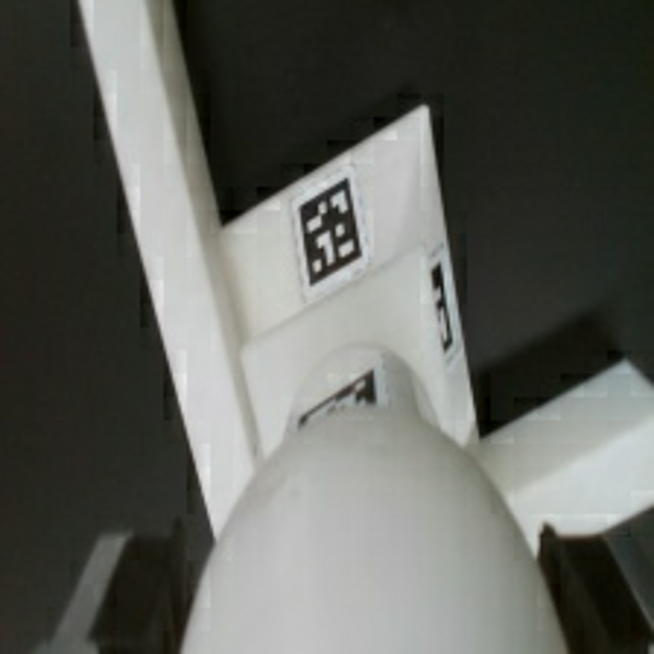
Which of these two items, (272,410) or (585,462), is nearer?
(272,410)

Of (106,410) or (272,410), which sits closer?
(272,410)

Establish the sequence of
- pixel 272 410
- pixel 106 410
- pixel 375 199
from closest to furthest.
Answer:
pixel 272 410 < pixel 375 199 < pixel 106 410

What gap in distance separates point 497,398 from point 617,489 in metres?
0.047

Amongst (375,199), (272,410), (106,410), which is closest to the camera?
(272,410)

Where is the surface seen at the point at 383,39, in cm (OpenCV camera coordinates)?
(2.0, -6.1, 17.8)

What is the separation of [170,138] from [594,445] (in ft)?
0.540

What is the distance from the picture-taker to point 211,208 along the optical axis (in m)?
0.180

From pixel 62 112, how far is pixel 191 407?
85mm

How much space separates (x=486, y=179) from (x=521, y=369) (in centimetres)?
4.9

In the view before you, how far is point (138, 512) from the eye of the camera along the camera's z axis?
20.9 centimetres

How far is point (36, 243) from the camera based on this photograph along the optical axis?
190mm

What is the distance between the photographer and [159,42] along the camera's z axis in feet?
0.509

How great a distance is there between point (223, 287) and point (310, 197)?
38mm

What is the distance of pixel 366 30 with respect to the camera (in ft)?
0.581

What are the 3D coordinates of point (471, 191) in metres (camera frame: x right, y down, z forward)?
(0.057, -0.030, 0.187)

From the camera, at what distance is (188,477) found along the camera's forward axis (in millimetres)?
207

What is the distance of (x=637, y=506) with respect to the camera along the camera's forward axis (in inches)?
6.84

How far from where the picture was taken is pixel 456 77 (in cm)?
18.0

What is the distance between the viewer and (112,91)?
0.494 feet

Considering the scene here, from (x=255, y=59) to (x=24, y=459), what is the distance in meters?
0.143

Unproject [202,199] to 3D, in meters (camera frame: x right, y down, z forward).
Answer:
(-0.048, -0.025, 0.171)

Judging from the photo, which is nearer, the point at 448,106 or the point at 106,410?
the point at 448,106
